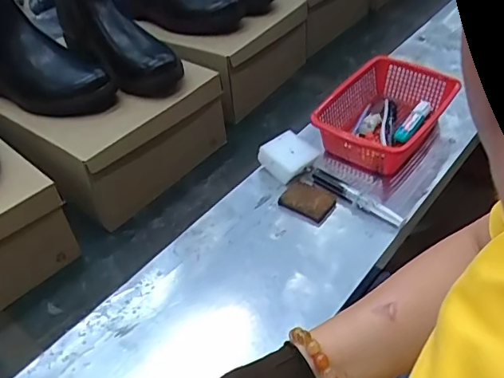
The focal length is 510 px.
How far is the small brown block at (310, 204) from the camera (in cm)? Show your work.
Edge pixels: (286, 188), (331, 211)
Real size ≈ 7.0 cm
Apparent size = √((331 − 286)² + (211 − 188)²) = 51 px
Distance = focal length × real size ÷ apparent size = 510 × 7.0 ÷ 51 = 70.0 cm
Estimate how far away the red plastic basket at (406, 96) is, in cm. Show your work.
Edge pixels: (426, 66), (339, 158)
Real size ≈ 19.4 cm
Apparent size = √((426 − 339)² + (158 − 66)²) = 127 px
Distance = focal length × real size ÷ apparent size = 510 × 19.4 ÷ 127 = 77.9 cm
